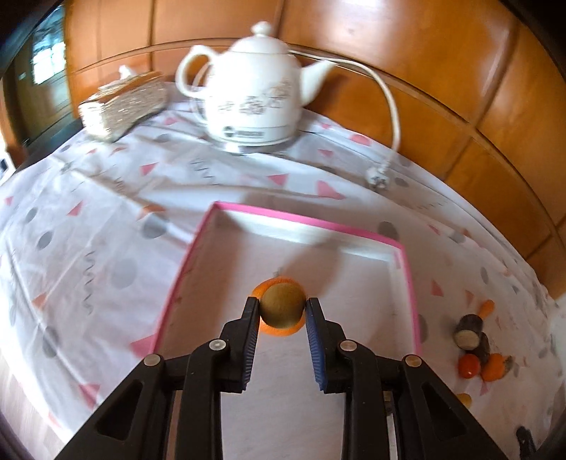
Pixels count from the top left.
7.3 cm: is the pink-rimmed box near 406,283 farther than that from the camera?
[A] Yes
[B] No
[A] Yes
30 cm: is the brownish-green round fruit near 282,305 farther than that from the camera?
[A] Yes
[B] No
[B] No
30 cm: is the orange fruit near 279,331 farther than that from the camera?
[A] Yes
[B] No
[B] No
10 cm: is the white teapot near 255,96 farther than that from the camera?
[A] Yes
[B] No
[A] Yes
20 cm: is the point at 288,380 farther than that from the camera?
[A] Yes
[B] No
[B] No
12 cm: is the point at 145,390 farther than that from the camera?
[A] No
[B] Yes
[A] No
